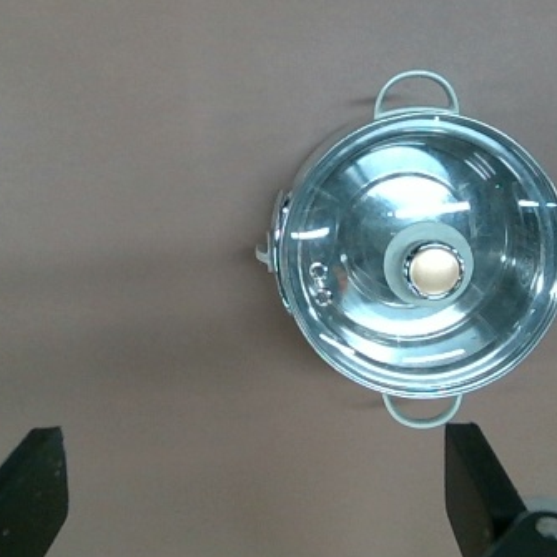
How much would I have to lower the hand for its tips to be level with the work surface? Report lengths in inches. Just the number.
19.9
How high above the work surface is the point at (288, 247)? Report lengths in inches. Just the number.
4.5
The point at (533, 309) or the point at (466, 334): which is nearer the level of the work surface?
point at (466, 334)
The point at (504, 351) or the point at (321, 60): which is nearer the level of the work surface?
point at (321, 60)
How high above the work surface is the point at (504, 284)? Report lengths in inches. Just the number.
3.1
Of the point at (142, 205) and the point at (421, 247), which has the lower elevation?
point at (142, 205)
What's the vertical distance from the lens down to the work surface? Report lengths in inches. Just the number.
26.1
